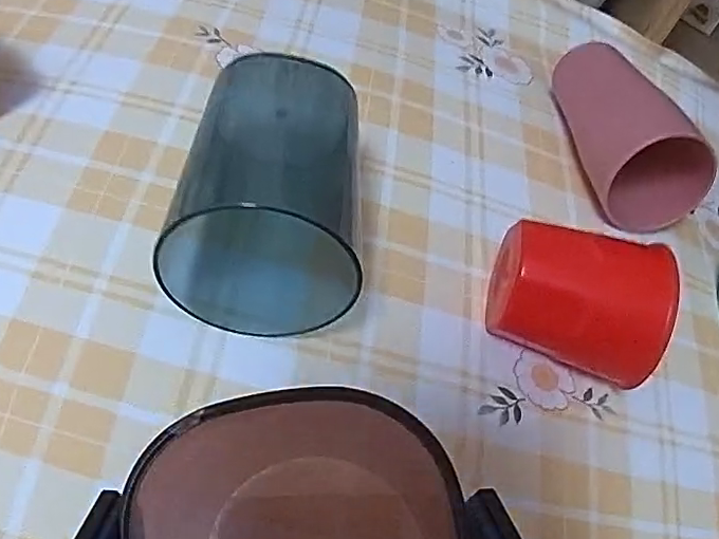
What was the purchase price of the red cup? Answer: The photo cannot show its price.
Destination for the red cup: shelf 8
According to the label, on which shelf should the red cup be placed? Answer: The red cup should be placed on shelf 8.
Calculate the distance from the checked tablecloth located at 47,305 to the pink cup located at 633,136. Use inches. Answer: ~10.9 inches
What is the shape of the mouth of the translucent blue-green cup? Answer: The mouth of the cup is round.
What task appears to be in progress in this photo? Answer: The gripper appears to be handling cups on a table.
